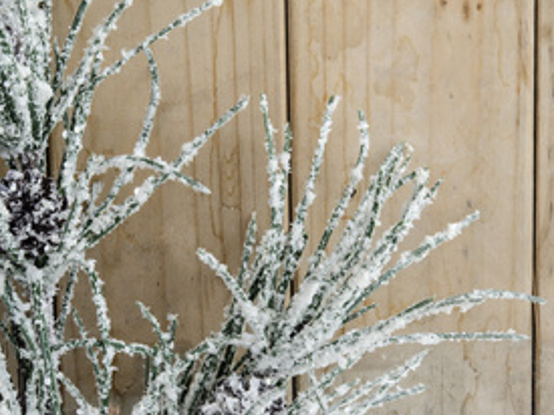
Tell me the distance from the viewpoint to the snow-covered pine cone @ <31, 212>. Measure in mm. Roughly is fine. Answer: Depth: 584 mm.
